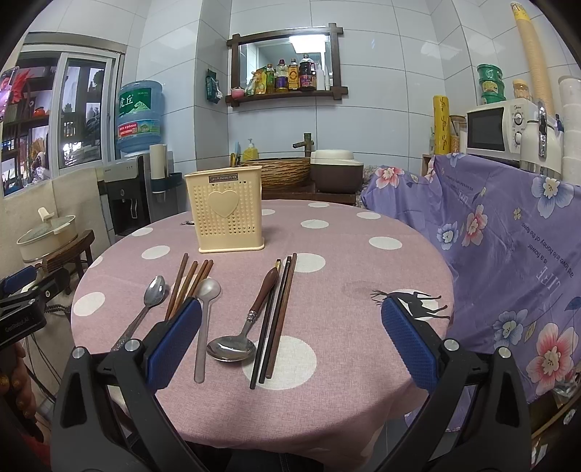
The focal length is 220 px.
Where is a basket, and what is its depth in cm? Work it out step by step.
Location: (287, 173)
Edge pixels: (275, 158), (277, 187)
Span in the image = sqrt((277 - 275)^2 + (187 - 158)^2) = 29 px
True span ≈ 13.5 cm
Distance = focal length * true span / span in the image = 220 * 13.5 / 29 = 102.4 cm
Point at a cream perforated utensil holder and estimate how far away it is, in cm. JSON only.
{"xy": [224, 197], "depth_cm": 38.0}
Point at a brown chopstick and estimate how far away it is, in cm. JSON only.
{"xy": [184, 261], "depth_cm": 37.5}
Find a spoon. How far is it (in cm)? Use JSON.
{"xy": [154, 295], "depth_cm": 26.0}
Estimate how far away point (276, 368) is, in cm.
18.0
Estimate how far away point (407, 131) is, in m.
1.15
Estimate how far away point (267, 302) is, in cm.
27.1
